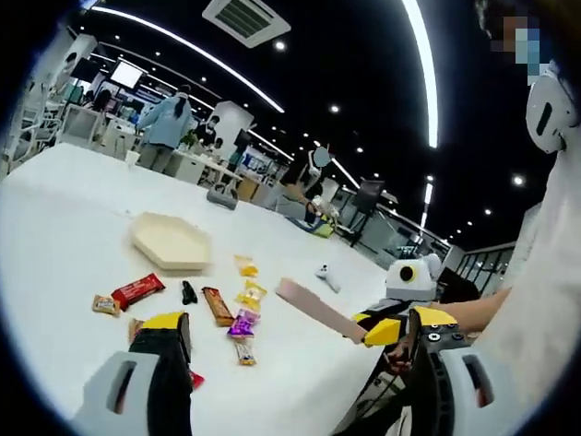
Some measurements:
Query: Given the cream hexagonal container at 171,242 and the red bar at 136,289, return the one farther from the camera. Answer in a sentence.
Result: For the cream hexagonal container at 171,242 versus the red bar at 136,289, the deeper object is the cream hexagonal container.
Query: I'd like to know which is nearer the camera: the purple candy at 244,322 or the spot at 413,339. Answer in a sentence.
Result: Looking at the purple candy at 244,322 and the spot at 413,339, the camera sits closer to the spot at 413,339.
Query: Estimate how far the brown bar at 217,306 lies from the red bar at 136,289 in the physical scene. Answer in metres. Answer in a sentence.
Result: Going straight from the red bar at 136,289 to the brown bar at 217,306 covers 0.137 m.
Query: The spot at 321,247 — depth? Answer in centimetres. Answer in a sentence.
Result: The camera sees the spot at 321,247 at a depth of 119.8 cm.
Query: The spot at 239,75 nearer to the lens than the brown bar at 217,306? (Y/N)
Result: N
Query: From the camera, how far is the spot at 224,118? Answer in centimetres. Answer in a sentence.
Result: The distance between the lens and the spot at 224,118 is 490.8 cm.
